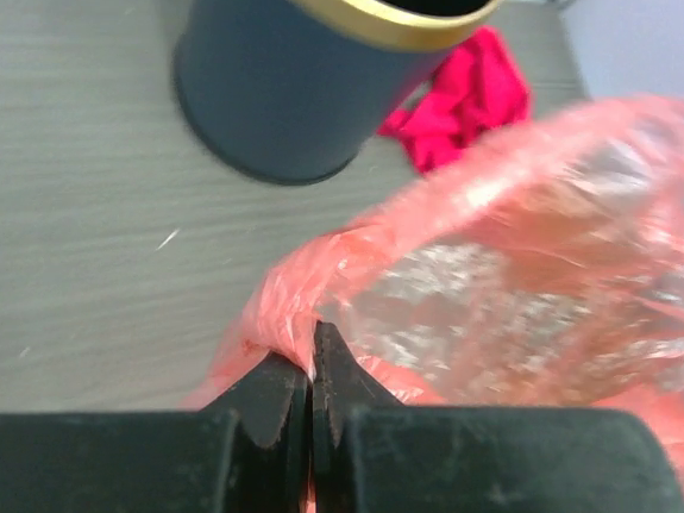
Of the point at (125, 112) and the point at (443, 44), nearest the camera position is the point at (443, 44).
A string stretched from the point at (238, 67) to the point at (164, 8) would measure 21 cm.
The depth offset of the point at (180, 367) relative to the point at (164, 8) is -9 cm.
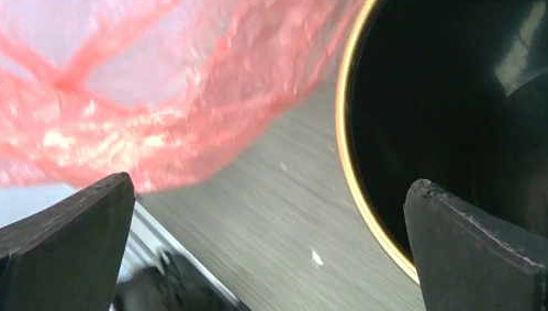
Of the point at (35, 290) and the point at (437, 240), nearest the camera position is the point at (35, 290).
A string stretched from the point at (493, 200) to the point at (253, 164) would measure 30 cm.
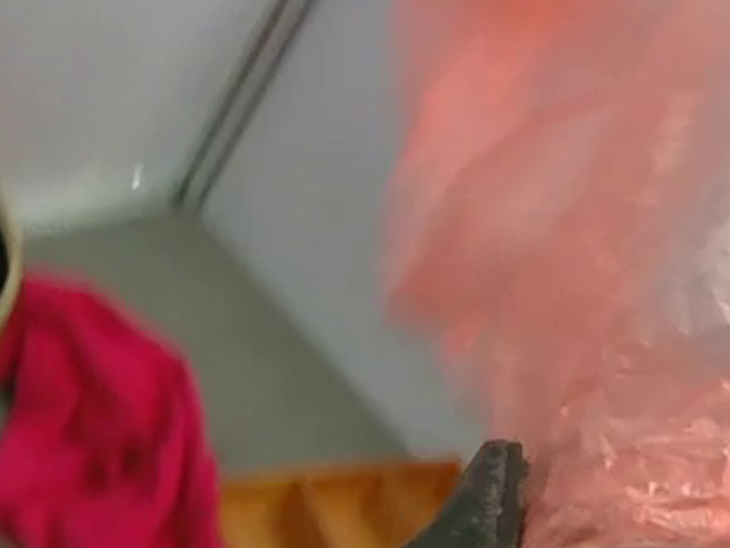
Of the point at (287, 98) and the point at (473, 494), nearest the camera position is the point at (473, 494).
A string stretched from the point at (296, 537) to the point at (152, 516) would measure 10 cm.
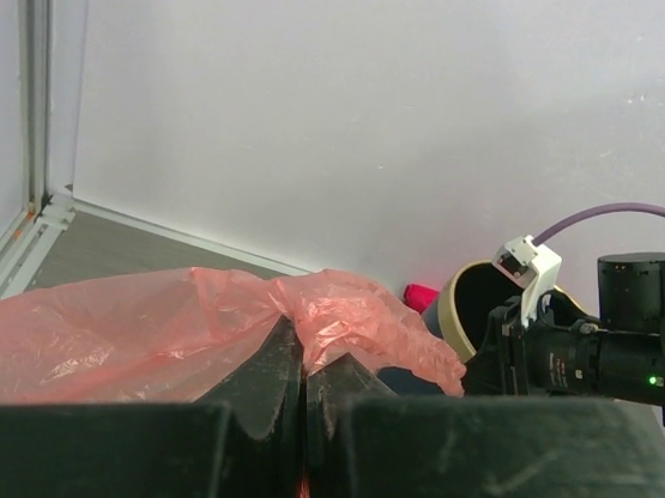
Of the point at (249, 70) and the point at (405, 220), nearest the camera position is the point at (249, 70).
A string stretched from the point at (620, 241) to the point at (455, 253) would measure 26 cm.
